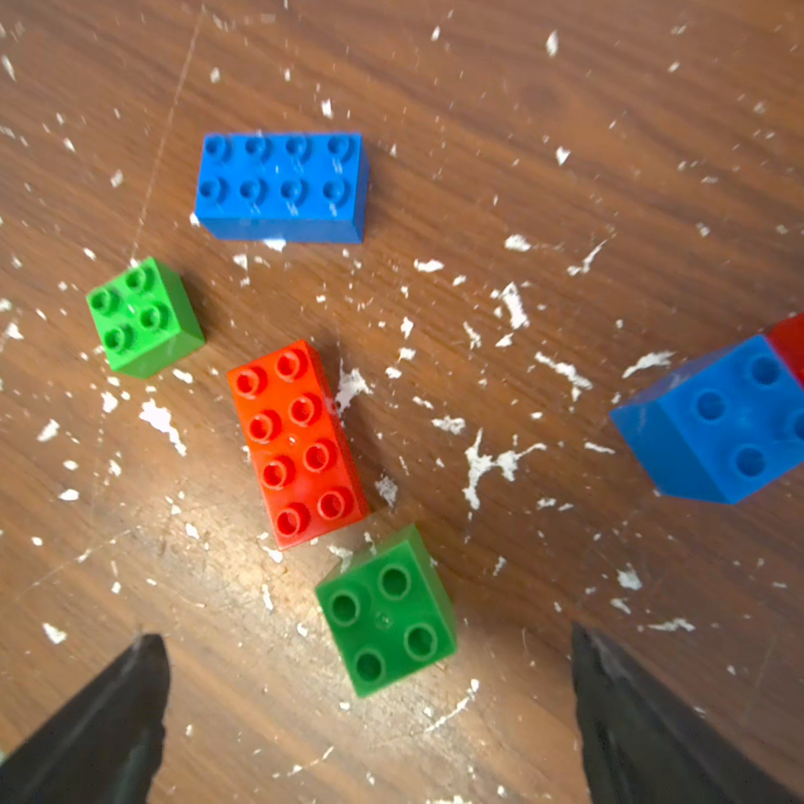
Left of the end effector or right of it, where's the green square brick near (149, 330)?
Left.
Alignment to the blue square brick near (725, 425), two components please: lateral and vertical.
3.9 inches right / 1.2 inches up.
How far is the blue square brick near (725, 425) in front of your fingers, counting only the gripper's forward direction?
1.7 inches.
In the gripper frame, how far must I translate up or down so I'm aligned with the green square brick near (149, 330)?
1.4 inches up.
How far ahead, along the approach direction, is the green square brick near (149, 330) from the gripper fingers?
3.9 inches.
